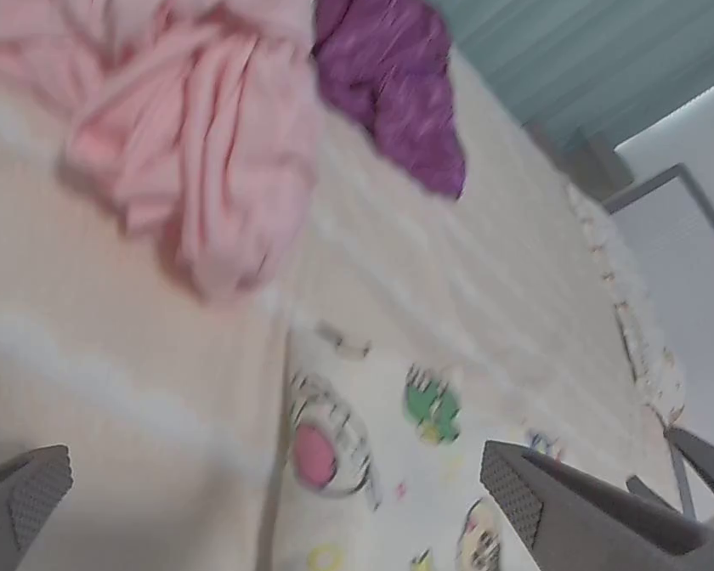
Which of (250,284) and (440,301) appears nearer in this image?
(250,284)

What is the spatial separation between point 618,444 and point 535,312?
327 millimetres

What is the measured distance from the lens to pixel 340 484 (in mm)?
161

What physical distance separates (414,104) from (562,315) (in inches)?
17.58

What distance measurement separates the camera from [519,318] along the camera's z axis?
509 mm

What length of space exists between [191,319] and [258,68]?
10.9 centimetres

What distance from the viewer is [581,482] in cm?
7.6

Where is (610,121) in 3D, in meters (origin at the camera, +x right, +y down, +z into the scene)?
(1.143, -0.683, 1.768)

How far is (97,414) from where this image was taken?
131mm

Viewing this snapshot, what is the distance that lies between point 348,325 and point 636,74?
6.450 ft

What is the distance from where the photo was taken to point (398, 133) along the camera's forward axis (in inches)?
15.62

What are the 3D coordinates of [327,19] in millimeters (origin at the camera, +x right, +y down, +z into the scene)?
(-16, -191, 284)

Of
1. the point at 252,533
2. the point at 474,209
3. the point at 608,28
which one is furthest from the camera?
the point at 608,28

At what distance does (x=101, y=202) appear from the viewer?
16.2 cm

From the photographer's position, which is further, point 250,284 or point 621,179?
point 621,179

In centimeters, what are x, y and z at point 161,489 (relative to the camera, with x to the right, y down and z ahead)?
(-6.6, 7.3, 13.8)

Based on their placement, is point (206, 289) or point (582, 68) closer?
point (206, 289)

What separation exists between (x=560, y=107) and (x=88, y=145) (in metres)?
1.972

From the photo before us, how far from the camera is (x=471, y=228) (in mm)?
514

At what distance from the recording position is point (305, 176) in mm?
182

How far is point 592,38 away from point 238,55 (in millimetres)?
1817

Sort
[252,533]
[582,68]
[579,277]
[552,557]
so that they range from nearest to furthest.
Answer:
[552,557], [252,533], [579,277], [582,68]

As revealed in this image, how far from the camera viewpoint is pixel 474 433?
24.1cm
